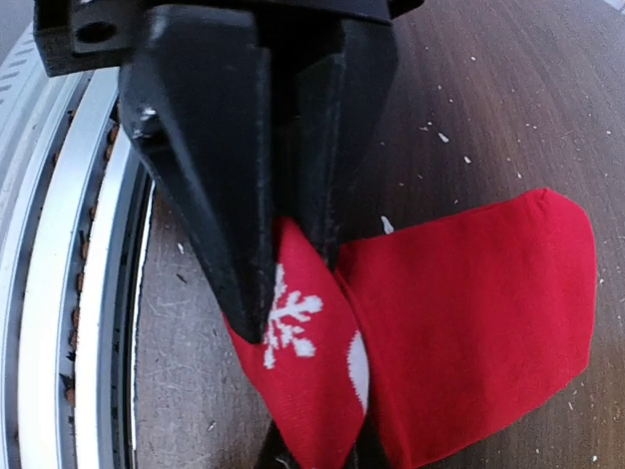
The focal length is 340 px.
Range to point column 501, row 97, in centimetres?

16.8 centimetres

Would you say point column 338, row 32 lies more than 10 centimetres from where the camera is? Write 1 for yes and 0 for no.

0

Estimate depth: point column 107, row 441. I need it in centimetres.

9.0 centimetres

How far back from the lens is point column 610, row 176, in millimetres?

161 millimetres

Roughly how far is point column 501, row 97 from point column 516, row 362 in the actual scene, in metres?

0.147 metres

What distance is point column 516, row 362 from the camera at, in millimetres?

111 millimetres

